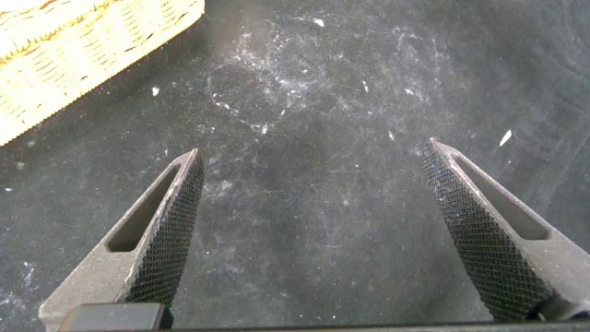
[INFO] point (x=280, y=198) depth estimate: 0.227 meters
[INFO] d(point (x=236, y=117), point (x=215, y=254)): 0.106 meters
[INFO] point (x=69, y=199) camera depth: 0.201 meters
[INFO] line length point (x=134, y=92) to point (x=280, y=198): 0.141 meters
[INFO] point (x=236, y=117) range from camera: 0.240 meters
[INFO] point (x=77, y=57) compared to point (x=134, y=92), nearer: point (x=77, y=57)
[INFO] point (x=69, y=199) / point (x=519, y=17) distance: 0.471 meters
